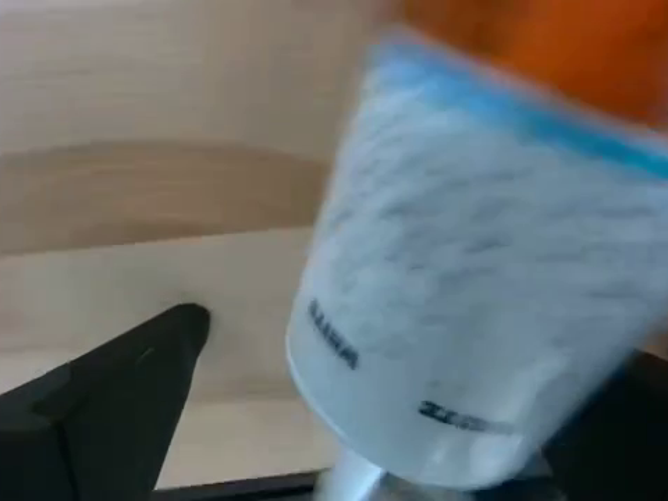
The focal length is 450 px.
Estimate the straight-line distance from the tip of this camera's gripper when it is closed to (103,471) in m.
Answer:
0.061

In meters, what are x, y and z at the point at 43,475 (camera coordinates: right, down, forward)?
(-0.035, 0.027, 0.052)

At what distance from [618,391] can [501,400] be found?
17 millimetres

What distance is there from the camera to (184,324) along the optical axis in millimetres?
95

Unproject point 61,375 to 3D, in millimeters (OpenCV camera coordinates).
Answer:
(-42, 19, 67)

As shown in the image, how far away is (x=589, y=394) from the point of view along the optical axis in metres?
0.075

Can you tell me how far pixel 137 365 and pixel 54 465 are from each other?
0.070 feet

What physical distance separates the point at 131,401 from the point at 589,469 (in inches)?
3.06

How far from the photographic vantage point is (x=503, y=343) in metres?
0.070

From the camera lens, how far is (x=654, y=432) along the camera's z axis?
65mm

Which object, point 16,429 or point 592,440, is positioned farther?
point 592,440

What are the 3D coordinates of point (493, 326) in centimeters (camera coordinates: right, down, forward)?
(2.4, 1.1, 6.9)

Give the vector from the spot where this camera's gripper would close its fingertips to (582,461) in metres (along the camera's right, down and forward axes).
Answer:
(0.038, 0.019, -0.030)

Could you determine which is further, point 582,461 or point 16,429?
point 582,461

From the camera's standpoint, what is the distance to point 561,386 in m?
0.074

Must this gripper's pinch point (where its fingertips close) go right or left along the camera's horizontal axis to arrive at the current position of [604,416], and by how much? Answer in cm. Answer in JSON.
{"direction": "right", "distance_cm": 3.9}

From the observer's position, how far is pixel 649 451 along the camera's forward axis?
0.066 meters

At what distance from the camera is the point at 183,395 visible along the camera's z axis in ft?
0.308

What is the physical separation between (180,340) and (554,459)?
0.250ft

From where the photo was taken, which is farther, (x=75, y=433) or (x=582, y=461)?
(x=582, y=461)

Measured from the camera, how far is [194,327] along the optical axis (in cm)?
10.1

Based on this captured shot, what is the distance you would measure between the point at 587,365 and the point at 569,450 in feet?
0.063

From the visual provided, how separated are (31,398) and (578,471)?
3.49 inches

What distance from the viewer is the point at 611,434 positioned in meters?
0.073
